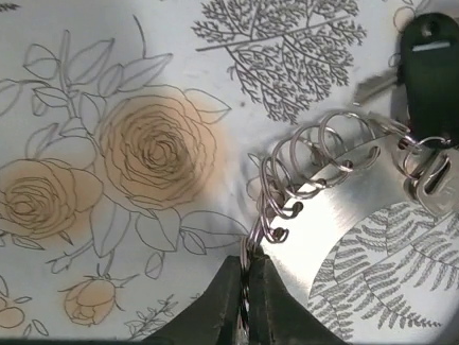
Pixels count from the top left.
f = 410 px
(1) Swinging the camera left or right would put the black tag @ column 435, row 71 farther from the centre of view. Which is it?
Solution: left
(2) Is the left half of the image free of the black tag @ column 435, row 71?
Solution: yes
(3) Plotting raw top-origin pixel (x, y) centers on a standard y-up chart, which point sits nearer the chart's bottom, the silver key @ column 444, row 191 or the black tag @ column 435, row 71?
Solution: the black tag
